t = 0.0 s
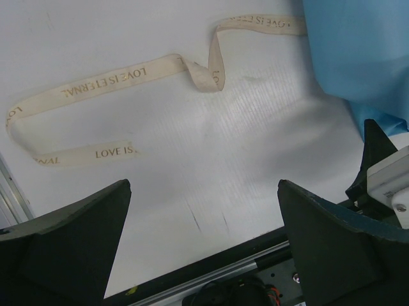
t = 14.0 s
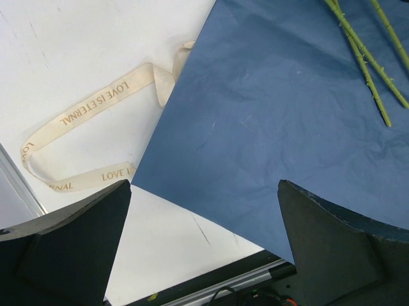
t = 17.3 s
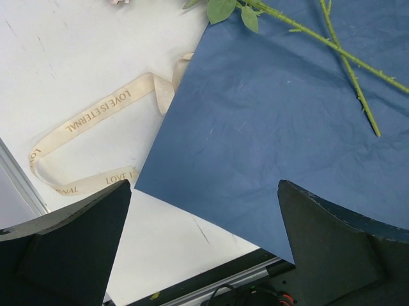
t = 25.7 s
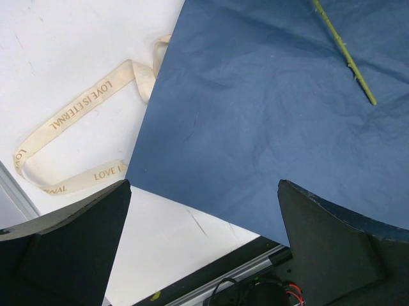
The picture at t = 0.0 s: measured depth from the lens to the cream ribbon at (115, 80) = 13.4 inches
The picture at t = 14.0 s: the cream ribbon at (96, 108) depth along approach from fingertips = 7.6 inches
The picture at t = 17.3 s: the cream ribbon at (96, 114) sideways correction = 6.1 inches to the left
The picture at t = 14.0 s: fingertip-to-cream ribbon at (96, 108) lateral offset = 5.8 inches to the left
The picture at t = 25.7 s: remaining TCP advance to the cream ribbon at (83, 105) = 8.1 inches
